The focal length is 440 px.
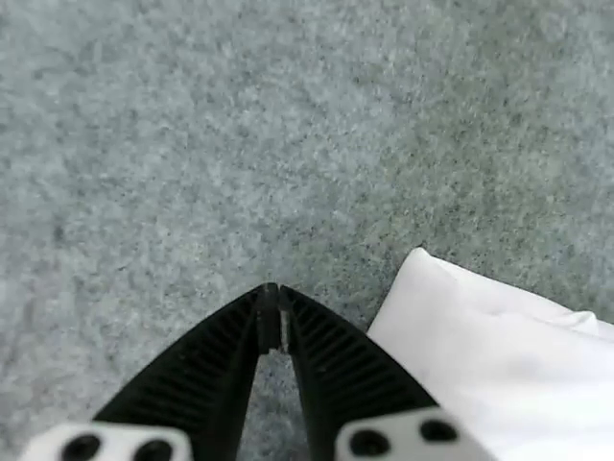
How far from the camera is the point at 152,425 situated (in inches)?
3.06

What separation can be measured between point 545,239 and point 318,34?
96 mm

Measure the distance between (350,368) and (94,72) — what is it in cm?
9.6

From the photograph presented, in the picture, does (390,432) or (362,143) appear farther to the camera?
(362,143)

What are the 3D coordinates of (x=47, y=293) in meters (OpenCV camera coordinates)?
(-0.067, 0.019, 0.119)

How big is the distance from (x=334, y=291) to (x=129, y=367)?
0.207ft

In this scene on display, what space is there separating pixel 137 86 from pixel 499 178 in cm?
10.8

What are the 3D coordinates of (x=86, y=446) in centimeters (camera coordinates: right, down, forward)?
(-3.4, 3.6, 7.2)

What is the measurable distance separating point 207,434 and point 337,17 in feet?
0.352

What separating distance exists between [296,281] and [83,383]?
0.218 feet

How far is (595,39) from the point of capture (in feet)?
0.431

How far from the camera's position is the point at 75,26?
11.0cm

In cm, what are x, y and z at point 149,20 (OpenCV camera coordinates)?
(-3.8, -5.2, 11.3)

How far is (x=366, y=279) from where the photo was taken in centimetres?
13.4

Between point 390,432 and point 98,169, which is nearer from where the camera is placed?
point 390,432

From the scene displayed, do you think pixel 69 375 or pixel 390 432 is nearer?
pixel 390 432

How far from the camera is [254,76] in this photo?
0.120 meters

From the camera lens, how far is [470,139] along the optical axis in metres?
0.133

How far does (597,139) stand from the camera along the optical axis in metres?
0.136

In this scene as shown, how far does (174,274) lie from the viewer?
0.405 feet

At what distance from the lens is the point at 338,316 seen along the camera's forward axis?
0.109 m
